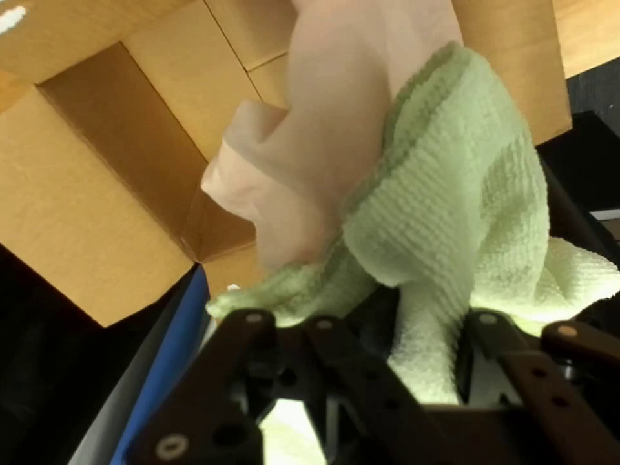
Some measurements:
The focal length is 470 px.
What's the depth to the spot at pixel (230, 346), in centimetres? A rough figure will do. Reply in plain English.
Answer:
The camera is 11 cm from the spot at pixel (230, 346).
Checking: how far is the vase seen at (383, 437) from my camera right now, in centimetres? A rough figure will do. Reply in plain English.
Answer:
I don't see the vase anywhere in the frame.
